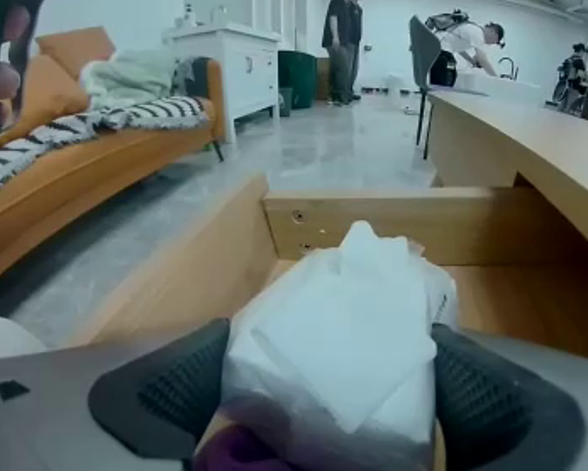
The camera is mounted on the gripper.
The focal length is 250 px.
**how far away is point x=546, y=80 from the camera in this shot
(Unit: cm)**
327 centimeters.

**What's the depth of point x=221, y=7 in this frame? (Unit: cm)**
157 centimeters.

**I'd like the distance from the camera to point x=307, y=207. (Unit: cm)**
20 centimeters.

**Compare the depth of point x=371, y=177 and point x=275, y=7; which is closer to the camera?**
Point x=371, y=177.

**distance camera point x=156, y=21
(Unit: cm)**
126 centimeters.

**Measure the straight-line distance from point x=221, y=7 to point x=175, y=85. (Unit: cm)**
120 centimeters.

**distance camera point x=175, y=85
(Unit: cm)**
108 centimeters.

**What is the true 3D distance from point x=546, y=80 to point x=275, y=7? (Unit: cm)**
572 centimeters.

